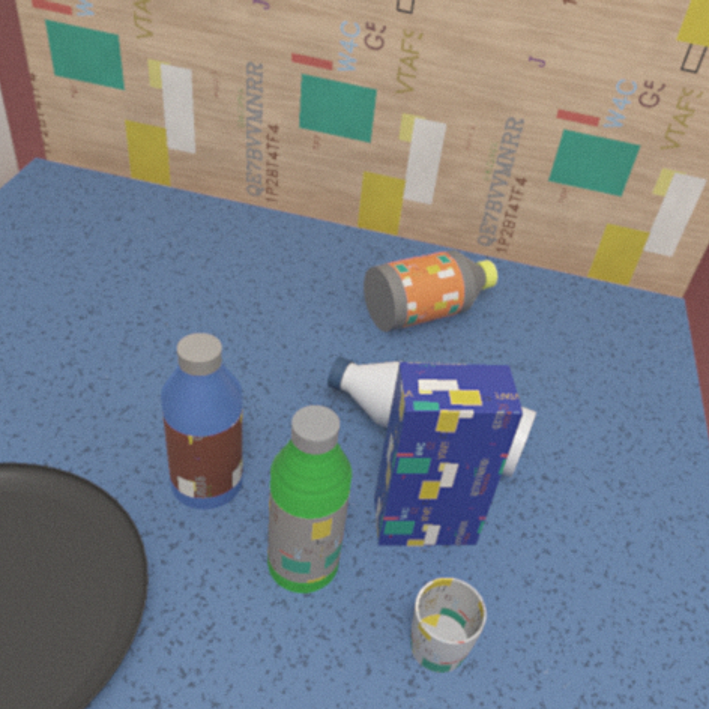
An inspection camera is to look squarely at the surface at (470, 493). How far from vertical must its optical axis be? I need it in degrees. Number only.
90
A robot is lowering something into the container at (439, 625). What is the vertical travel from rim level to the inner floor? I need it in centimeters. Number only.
4.4
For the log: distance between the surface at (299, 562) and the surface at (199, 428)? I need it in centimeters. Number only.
11.9
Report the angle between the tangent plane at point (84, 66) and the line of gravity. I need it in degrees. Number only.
0
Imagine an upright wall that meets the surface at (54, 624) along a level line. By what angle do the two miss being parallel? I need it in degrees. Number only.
90
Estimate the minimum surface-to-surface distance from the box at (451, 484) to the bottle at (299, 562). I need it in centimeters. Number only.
3.3
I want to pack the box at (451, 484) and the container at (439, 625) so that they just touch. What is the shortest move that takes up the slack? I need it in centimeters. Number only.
5.9
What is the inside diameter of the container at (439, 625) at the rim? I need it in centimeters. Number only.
4.6
